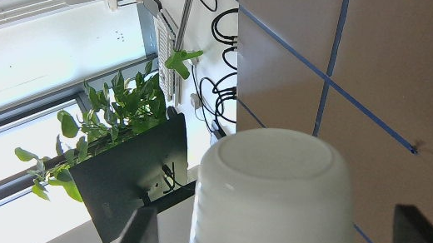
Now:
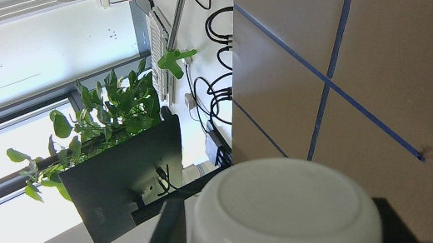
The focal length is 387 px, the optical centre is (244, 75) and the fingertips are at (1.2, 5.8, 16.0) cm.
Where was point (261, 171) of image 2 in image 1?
[254, 137]
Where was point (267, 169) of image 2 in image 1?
[260, 136]
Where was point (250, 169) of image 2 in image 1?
[246, 135]
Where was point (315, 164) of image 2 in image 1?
[300, 134]
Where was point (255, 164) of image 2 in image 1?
[250, 132]
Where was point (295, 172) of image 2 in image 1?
[282, 139]
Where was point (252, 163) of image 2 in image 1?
[248, 132]
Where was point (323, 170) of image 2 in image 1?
[306, 137]
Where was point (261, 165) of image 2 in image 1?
[255, 133]
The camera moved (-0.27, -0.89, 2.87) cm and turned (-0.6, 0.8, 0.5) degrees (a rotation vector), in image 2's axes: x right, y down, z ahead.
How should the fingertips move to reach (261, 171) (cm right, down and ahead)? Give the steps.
In image 1: (254, 137)
Lens distortion: small
Without the rotation = (254, 137) rotated by (0.6, -0.8, -0.5) degrees = (249, 133)
Shift in y = 133 - 171 = -38 px
Pixels from centre = 133 - 75 = 58 px
Depth = (focal length * move down - pixels from centre * move ahead) / shift = (387 * (-0.89) - 58 * 2.87) / (-38) = (-344.43 - 166.46) / (-38) = -510.89 / (-38) = 13.4 cm
Right of the camera = (x - centre x) * depth / focal length = (261 - 244) * 13.4 / 387 = 0.6 cm
Down from the camera = (y - centre y) * depth / focal length = (171 - 75) * 13.4 / 387 = 3.3 cm
From the fingertips = (right, down, depth) - fingertips = (0.6, 3.3, 13.4) - (1.2, 5.8, 16.0) = (-0.6, -2.5, -2.6) cm
Between the fingers? no
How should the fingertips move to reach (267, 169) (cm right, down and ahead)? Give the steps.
In image 1: (260, 136)
Lens distortion: small
Without the rotation = (260, 136) rotated by (0.6, -0.8, -0.5) degrees = (255, 132)
Shift in y = 132 - 169 = -37 px
Pixels from centre = 132 - 75 = 57 px
Depth = (focal length * move down - pixels from centre * move ahead) / shift = (387 * (-0.89) - 57 * 2.87) / (-37) = (-344.43 - 163.59) / (-37) = -508.02 / (-37) = 13.7 cm
Right of the camera = (x - centre x) * depth / focal length = (267 - 244) * 13.7 / 387 = 0.8 cm
Down from the camera = (y - centre y) * depth / focal length = (169 - 75) * 13.7 / 387 = 3.3 cm
From the fingertips = (right, down, depth) - fingertips = (0.8, 3.3, 13.7) - (1.2, 5.8, 16.0) = (-0.4, -2.5, -2.3) cm
Between the fingers? no
